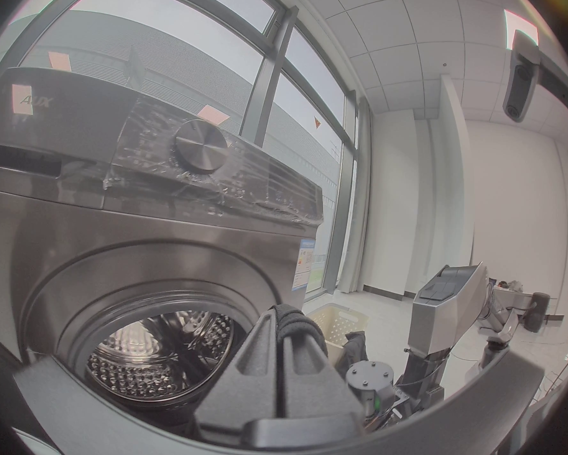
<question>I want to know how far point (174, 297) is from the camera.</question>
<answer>16.2 cm from the camera.</answer>
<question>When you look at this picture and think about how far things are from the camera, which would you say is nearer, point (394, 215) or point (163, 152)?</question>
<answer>Going with point (163, 152).</answer>
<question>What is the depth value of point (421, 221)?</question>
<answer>Around 183.5 cm.</answer>
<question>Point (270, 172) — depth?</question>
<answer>24.5 cm or so.</answer>
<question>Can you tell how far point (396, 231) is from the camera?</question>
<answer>That's 194.6 cm.</answer>
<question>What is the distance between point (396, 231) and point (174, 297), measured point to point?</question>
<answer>About 239.8 cm, straight-line.</answer>
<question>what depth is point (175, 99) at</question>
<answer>Roughly 58.3 cm.</answer>
